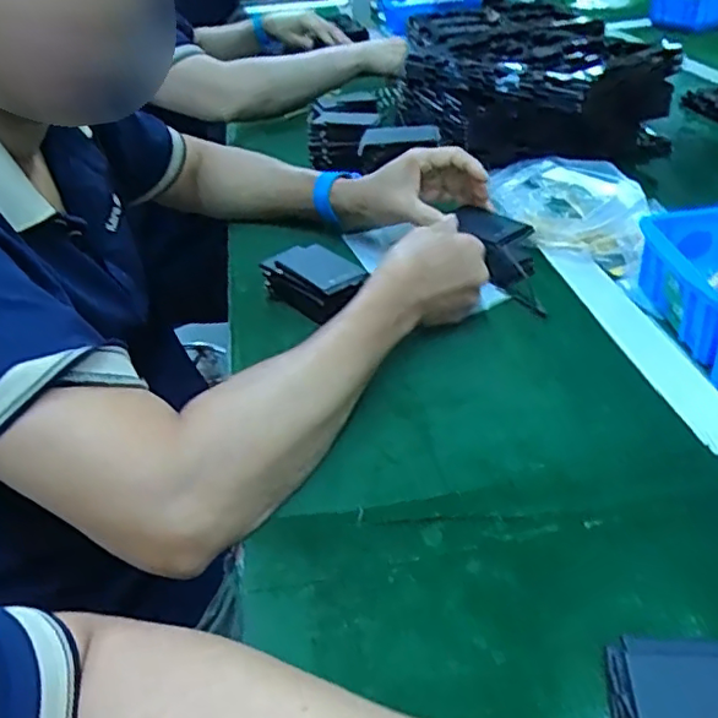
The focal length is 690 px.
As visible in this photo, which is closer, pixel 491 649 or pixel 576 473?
pixel 491 649

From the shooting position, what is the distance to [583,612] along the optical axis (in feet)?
1.15

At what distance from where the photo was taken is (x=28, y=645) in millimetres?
275

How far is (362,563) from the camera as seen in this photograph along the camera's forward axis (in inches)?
15.11

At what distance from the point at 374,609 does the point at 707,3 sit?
158.1 centimetres

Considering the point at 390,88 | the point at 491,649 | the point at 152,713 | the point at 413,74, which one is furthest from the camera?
the point at 390,88

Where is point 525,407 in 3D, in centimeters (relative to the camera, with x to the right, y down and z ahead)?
(11.5, 3.3, 47.8)

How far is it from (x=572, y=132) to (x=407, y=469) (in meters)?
0.60

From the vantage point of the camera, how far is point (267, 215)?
0.76 m

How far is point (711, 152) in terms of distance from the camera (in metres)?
1.05

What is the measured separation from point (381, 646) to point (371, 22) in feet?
5.85

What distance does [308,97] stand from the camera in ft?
3.60

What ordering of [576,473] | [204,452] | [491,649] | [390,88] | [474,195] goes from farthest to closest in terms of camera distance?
[390,88], [474,195], [576,473], [204,452], [491,649]

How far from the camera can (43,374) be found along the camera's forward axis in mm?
351

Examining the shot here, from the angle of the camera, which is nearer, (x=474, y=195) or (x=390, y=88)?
(x=474, y=195)

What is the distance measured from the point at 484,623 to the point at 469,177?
16.91 inches

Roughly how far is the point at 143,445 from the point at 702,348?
39.5 centimetres

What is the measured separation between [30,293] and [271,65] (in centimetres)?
73.7

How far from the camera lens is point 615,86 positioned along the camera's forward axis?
0.83 m

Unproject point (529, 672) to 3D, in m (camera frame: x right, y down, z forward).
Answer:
(0.080, 0.147, 0.324)

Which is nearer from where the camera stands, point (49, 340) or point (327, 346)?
point (49, 340)

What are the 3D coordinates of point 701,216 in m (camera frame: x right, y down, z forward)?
(0.287, -0.120, 0.579)

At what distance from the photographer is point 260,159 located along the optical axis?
0.74 meters
